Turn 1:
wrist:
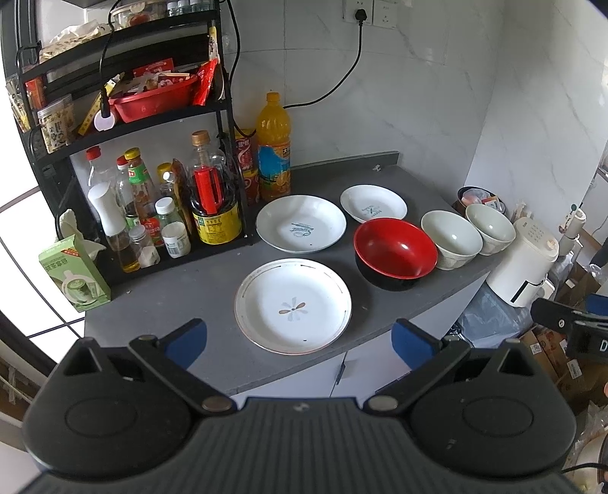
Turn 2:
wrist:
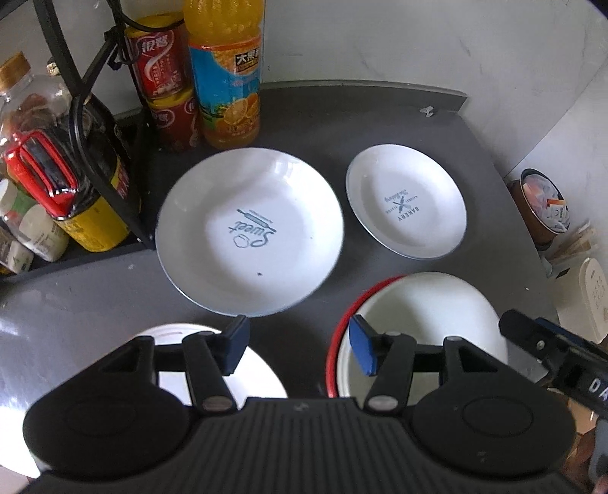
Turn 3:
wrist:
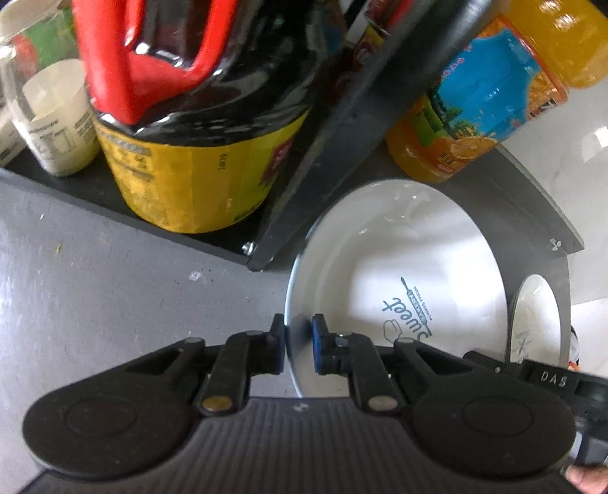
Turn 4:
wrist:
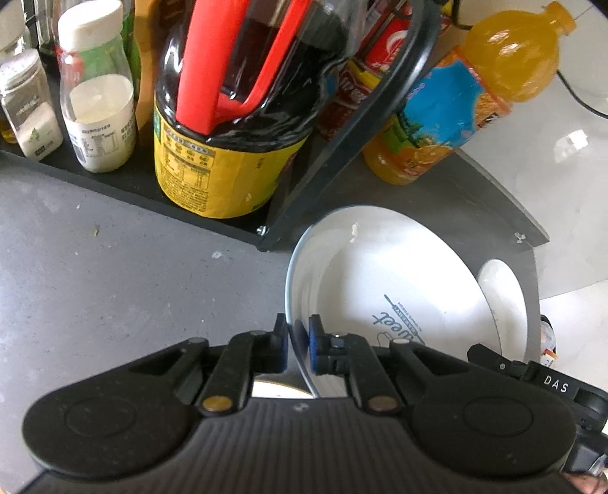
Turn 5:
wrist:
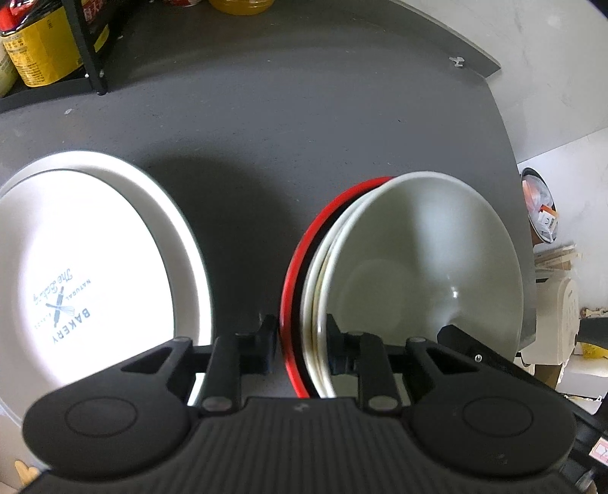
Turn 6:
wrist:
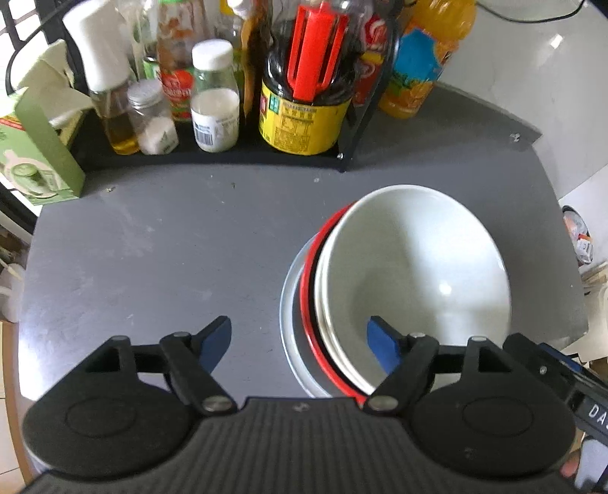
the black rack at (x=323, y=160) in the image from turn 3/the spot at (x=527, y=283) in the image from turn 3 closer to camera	black rack at (x=323, y=160) in the image from turn 3
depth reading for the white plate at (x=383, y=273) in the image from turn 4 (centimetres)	21.4
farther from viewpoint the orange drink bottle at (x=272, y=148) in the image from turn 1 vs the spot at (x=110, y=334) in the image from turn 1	orange drink bottle at (x=272, y=148) in the image from turn 1
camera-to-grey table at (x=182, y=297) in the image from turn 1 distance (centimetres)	51.6
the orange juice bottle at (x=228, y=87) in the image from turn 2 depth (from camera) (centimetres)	26.3
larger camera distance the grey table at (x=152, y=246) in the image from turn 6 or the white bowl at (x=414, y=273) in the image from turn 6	grey table
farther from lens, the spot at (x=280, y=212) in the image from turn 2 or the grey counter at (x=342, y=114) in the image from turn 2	grey counter at (x=342, y=114) in the image from turn 2
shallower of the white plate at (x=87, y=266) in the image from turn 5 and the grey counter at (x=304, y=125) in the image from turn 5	white plate
